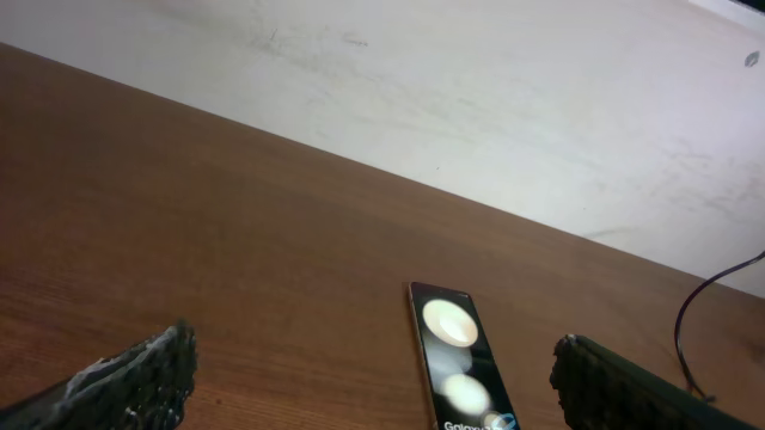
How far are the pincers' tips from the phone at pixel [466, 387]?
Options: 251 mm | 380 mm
251 mm
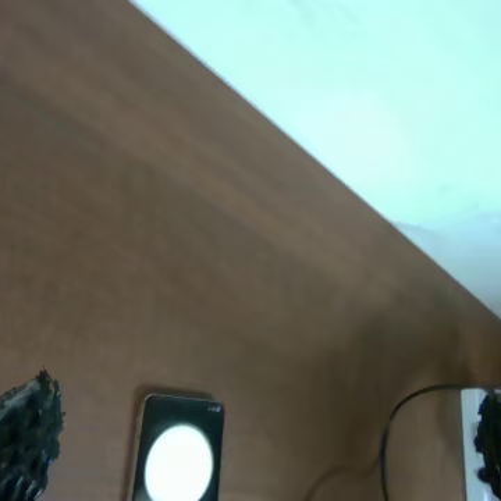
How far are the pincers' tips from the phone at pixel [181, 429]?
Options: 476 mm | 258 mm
258 mm
